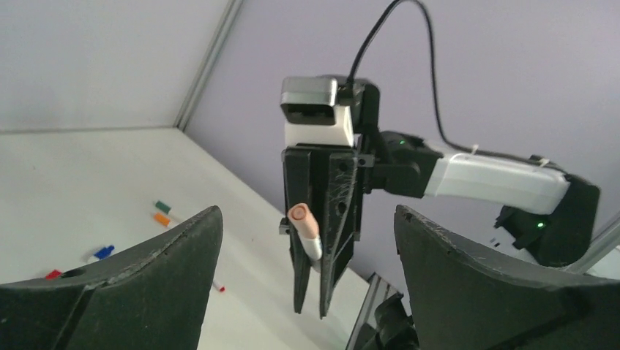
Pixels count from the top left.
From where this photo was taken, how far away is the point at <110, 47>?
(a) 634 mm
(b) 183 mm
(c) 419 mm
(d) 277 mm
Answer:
(a)
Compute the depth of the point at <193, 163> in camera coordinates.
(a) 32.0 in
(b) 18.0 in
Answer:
(a)
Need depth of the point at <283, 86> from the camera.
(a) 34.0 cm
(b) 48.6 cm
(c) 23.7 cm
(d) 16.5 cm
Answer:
(c)
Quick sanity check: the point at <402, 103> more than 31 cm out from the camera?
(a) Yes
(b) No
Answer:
(a)
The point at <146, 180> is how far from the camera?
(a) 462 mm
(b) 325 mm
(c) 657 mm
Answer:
(c)
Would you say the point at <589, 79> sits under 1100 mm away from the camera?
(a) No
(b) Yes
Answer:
(b)
